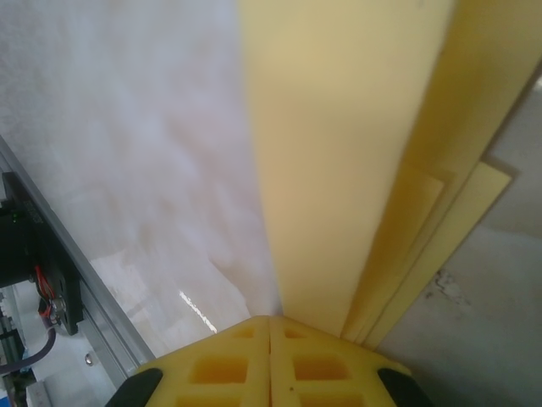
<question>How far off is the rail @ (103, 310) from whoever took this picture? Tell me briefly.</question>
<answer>Depth: 8 inches.</answer>
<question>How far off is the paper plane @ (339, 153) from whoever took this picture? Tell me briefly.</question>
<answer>Looks like 3 inches.</answer>
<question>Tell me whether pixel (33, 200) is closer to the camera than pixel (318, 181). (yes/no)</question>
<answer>no</answer>
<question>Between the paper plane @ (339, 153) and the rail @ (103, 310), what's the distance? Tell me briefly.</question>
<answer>Roughly 8 inches.</answer>
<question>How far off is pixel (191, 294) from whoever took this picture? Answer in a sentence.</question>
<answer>Its depth is about 5 inches.</answer>
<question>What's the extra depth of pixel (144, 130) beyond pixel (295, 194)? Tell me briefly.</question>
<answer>Estimated 2 inches.</answer>
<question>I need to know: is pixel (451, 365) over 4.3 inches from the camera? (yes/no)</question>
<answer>no</answer>
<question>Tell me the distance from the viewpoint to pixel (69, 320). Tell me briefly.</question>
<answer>Roughly 10 inches from the viewpoint.</answer>
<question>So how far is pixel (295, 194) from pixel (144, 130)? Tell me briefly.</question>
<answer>roughly 3 inches</answer>
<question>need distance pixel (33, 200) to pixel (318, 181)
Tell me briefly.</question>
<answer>Roughly 12 inches.</answer>
